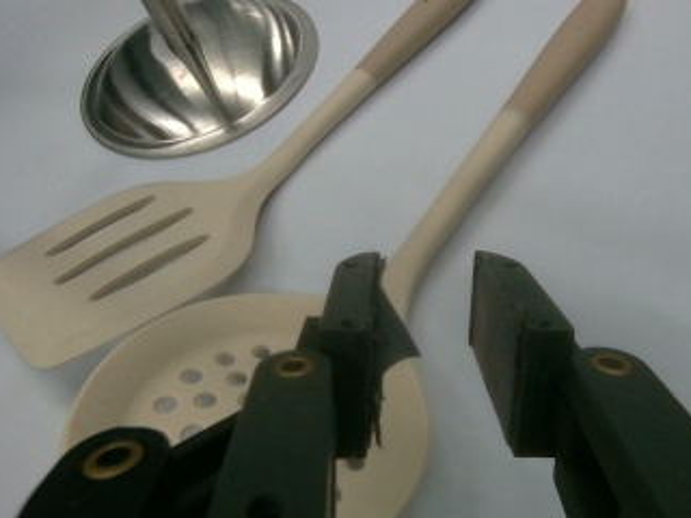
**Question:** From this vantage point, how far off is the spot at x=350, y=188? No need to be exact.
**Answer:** 22 centimeters

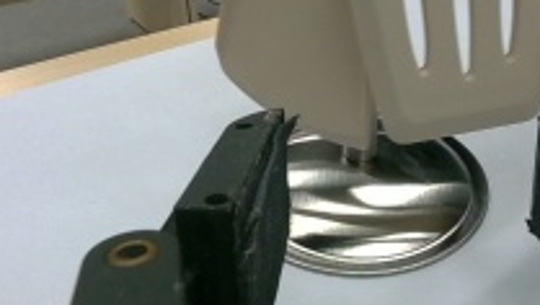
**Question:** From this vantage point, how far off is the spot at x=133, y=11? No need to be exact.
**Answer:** 193 centimeters

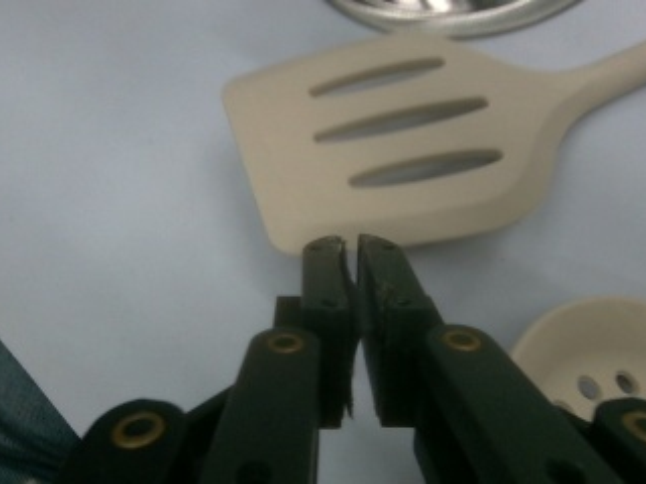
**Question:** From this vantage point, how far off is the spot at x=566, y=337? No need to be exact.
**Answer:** 10 centimeters

